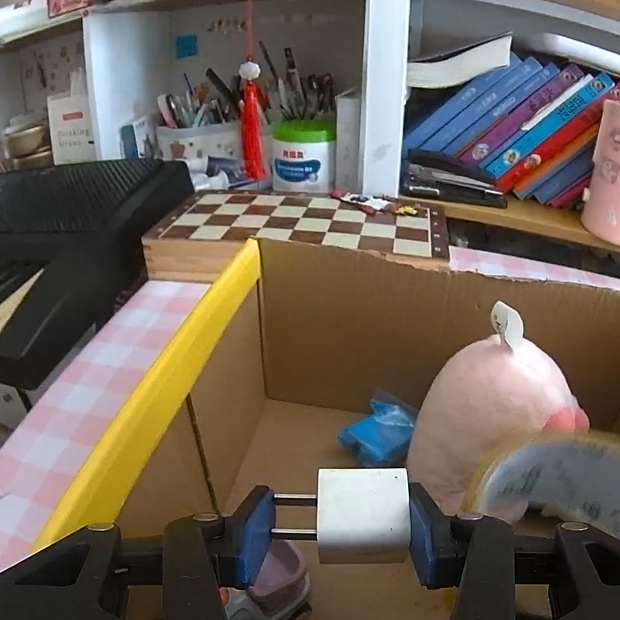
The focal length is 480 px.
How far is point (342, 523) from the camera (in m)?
0.127
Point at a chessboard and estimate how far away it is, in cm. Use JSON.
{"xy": [301, 222], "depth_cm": 43.8}
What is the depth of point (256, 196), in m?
0.497
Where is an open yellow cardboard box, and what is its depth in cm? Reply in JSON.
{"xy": [159, 385], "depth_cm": 16.1}
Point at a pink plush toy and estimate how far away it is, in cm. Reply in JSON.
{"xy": [495, 403], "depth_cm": 18.7}
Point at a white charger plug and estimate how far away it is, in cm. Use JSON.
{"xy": [362, 515], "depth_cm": 12.9}
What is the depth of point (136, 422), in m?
0.147
